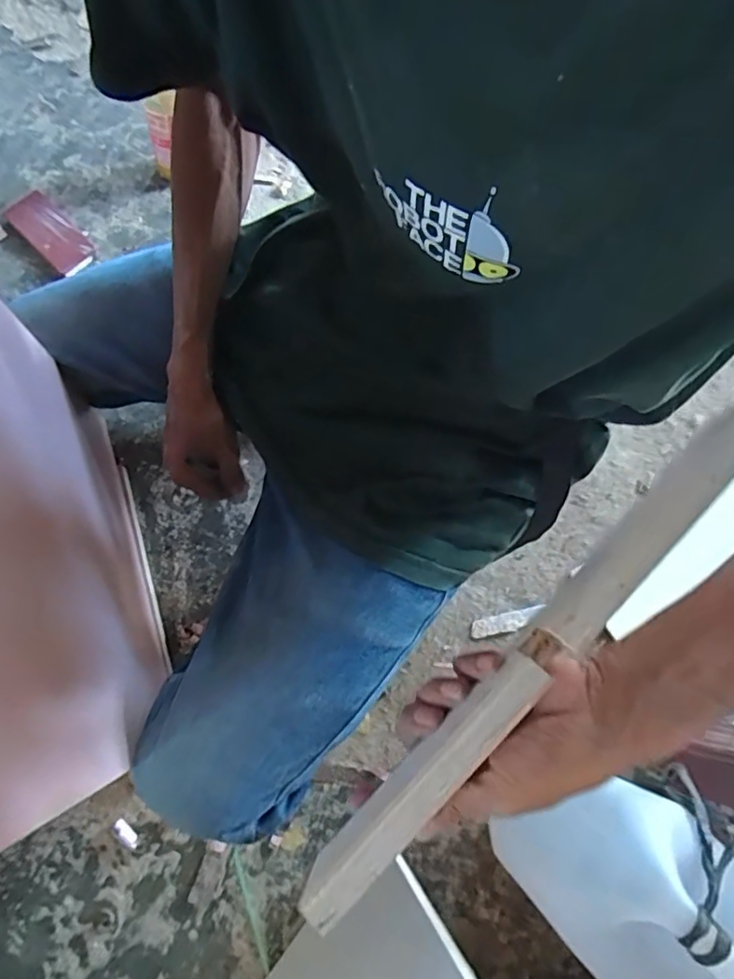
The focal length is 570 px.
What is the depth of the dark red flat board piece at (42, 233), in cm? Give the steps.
Opposite edges: (17, 200), (83, 268)
True span: about 13.4 cm
Apparent span = sqrt((83 - 17)^2 + (268 - 200)^2) = 95 px
Depth = focal length * true span / apparent span = 570 * 13.4 / 95 = 80.4 cm
